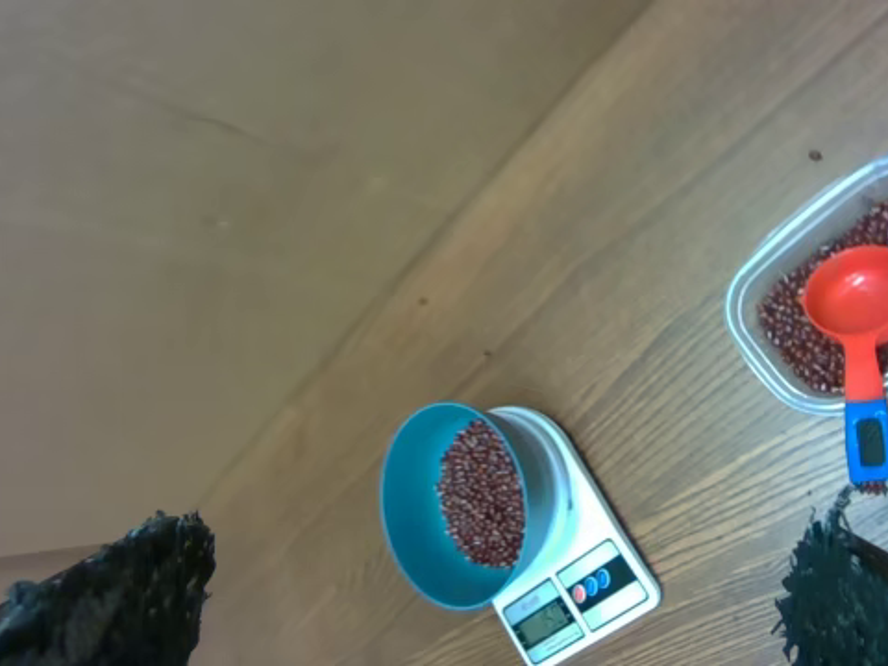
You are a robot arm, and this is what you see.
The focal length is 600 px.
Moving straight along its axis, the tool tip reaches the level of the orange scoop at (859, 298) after 27.7 centimeters.
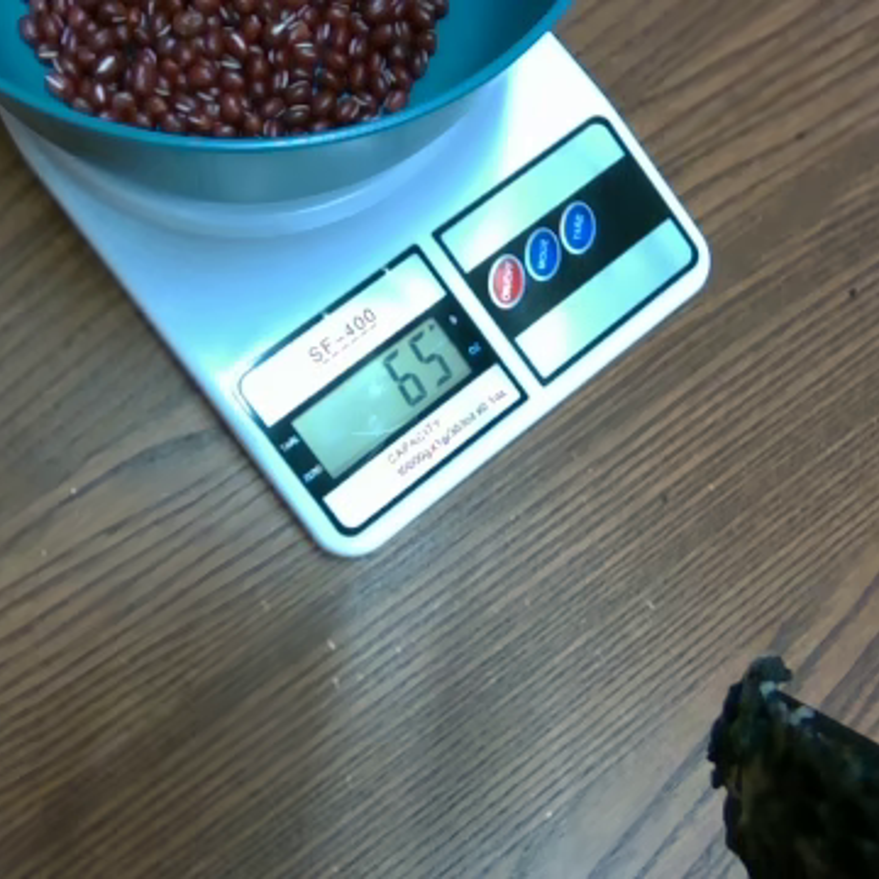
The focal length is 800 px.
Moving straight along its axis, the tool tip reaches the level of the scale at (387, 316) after 14.8 centimeters.
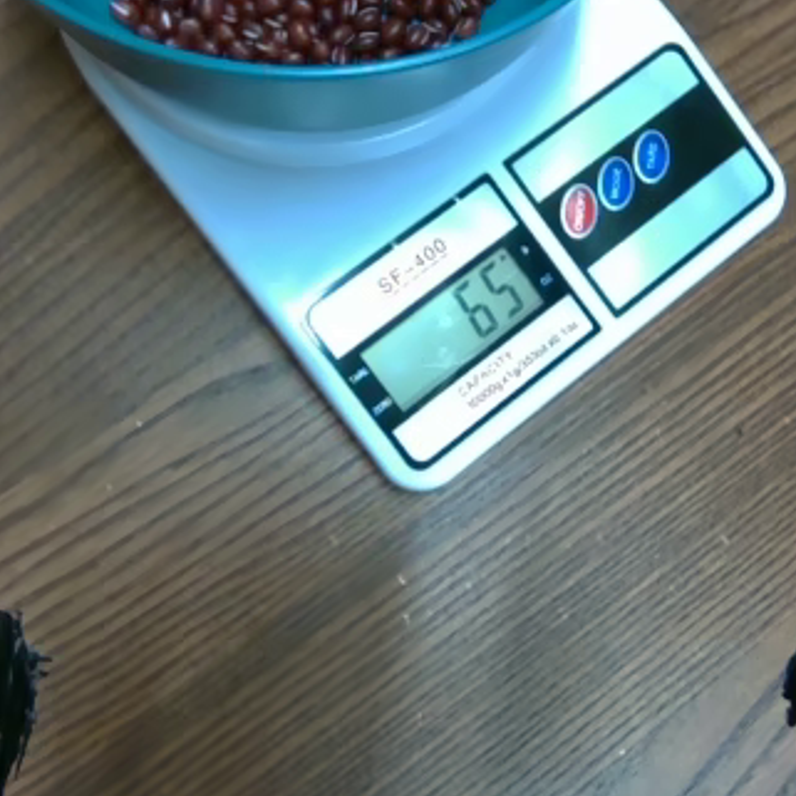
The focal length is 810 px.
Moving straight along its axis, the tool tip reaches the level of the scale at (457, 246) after 14.8 centimeters.
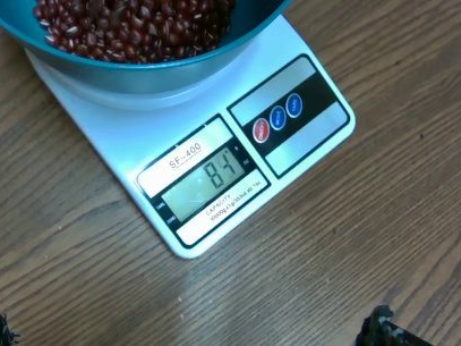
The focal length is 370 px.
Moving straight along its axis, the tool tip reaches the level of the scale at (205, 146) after 14.8 centimeters.
